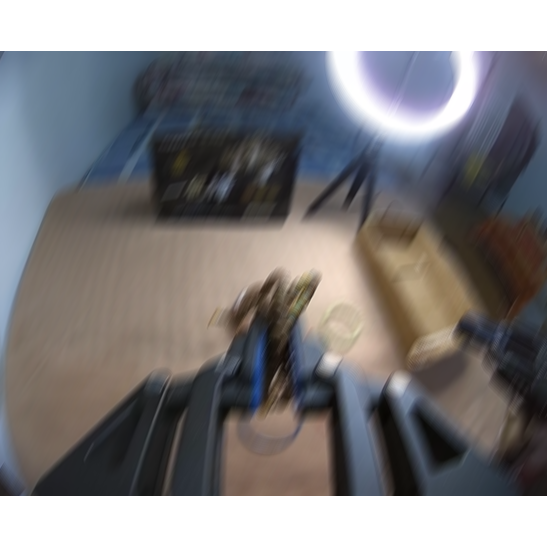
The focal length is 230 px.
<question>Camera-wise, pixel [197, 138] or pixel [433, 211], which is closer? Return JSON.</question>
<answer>{"result": "pixel [197, 138]"}</answer>
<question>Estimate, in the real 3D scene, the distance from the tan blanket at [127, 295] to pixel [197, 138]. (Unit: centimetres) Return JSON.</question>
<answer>{"result_cm": 24.6}</answer>
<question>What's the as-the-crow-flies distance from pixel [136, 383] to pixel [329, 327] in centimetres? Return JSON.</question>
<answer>{"result_cm": 26.3}</answer>
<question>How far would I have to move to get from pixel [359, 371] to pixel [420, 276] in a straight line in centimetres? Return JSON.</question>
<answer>{"result_cm": 25.4}</answer>
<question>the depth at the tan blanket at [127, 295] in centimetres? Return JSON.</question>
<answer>{"result_cm": 27.1}</answer>
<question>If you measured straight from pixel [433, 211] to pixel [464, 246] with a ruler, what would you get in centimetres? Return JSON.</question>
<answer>{"result_cm": 35.4}</answer>
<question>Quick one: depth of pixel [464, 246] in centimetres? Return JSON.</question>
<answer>{"result_cm": 117.8}</answer>
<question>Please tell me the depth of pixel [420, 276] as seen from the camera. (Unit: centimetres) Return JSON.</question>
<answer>{"result_cm": 39.8}</answer>
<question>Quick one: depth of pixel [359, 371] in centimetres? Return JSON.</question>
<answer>{"result_cm": 27.4}</answer>
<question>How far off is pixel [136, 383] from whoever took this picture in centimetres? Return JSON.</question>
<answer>{"result_cm": 21.3}</answer>
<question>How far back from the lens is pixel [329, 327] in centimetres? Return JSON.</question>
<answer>{"result_cm": 30.8}</answer>
